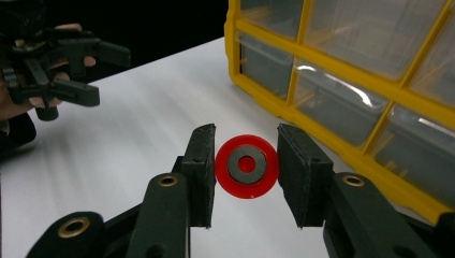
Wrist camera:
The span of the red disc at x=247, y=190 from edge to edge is 0.9 in.
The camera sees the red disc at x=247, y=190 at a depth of 3.4 in.
